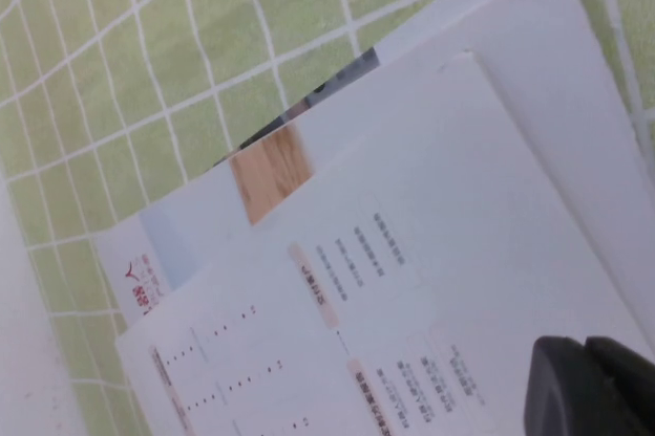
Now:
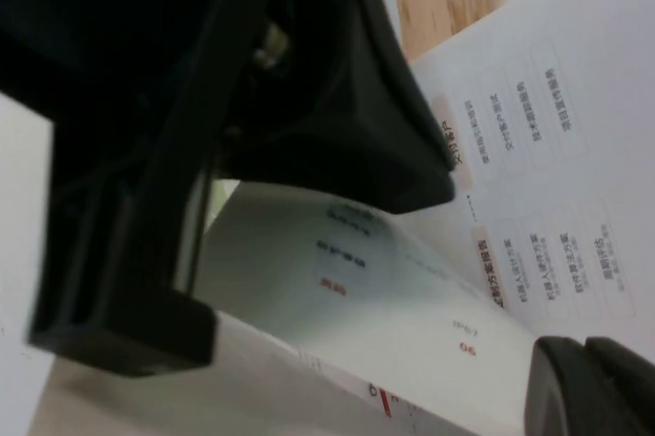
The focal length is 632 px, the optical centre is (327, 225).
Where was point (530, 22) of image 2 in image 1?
[351, 175]
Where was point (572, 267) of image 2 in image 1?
[438, 388]
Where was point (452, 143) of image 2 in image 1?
[314, 284]
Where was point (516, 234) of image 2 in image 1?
[385, 362]
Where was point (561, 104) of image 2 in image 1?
[392, 242]
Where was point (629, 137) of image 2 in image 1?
[451, 266]
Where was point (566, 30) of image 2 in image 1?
[380, 180]
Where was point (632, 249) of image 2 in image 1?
[480, 365]
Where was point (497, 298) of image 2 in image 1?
[383, 427]
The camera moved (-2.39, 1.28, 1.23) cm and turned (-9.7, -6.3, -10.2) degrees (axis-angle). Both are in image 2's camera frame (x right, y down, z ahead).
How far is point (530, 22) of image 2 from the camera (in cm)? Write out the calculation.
Match in image 1: (351, 175)
Lens distortion: small
Without the rotation = (351, 175) rotated by (9.7, 6.3, 10.2) degrees = (441, 76)
Shift in x = 441 - 530 = -89 px
Pixels from centre = 441 - 327 = 114 px
Depth = (focal length * move right - pixels from centre * move ahead) / shift = (632 * (-2.39) - 114 * 1.23) / (-89) = (-1510.48 - 140.22) / (-89) = -1650.7 / (-89) = 18.5 cm
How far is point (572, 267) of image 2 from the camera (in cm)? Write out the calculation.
Match in image 1: (438, 388)
Lens distortion: small
Without the rotation = (438, 388) rotated by (9.7, 6.3, 10.2) degrees = (485, 303)
Shift in x = 485 - 572 = -87 px
Pixels from centre = 485 - 327 = 158 px
Depth = (focal length * move right - pixels from centre * move ahead) / shift = (632 * (-2.39) - 158 * 1.23) / (-87) = (-1510.48 - 194.34) / (-87) = -1704.82 / (-87) = 19.6 cm
